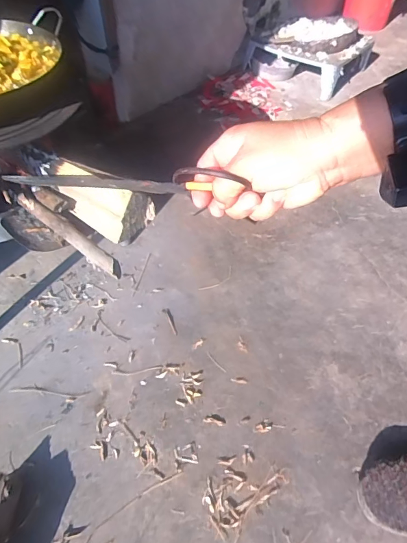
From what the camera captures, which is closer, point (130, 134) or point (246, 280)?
point (246, 280)

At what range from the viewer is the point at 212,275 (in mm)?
1013

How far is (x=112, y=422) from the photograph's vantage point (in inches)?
29.97

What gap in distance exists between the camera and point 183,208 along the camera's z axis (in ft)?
3.91

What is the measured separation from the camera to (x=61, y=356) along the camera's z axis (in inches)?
33.55

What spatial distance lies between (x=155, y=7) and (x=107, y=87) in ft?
1.04

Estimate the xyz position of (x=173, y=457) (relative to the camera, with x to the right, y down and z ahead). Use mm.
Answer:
(-57, 346, 717)

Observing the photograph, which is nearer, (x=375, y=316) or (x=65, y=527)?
(x=65, y=527)

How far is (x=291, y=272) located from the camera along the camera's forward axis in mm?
1027

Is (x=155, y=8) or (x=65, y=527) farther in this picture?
(x=155, y=8)

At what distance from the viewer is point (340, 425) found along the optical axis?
77.4cm

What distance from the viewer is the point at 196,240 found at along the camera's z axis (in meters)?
1.11

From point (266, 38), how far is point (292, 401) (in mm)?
1717

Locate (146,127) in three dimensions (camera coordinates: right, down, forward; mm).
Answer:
(-215, -548, 1466)

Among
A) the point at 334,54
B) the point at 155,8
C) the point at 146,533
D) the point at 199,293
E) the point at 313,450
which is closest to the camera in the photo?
the point at 146,533

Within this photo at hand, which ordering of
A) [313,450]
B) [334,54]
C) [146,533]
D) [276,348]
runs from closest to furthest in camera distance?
[146,533]
[313,450]
[276,348]
[334,54]

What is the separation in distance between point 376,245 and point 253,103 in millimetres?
937

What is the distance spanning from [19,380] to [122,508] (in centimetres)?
33.9

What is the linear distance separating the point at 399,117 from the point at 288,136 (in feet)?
0.25

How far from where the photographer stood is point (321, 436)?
75.8 centimetres

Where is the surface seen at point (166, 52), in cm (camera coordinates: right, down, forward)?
(-14.2, -85.1, 149.9)

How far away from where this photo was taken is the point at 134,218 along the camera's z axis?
0.64 meters

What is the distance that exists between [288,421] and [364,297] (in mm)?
400
